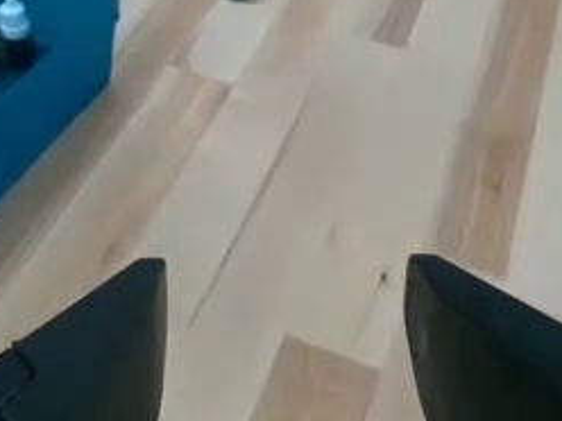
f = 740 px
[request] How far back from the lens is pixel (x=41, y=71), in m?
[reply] 0.366 meters from the camera.
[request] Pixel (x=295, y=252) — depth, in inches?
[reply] 15.1 inches or so.
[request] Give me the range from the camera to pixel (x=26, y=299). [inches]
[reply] 13.8 inches.
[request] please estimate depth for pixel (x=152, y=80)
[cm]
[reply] The camera is 45.1 centimeters from pixel (x=152, y=80).
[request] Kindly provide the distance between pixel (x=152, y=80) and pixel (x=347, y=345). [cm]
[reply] I get 20.7 centimeters.
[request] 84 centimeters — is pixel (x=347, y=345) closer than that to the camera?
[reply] yes
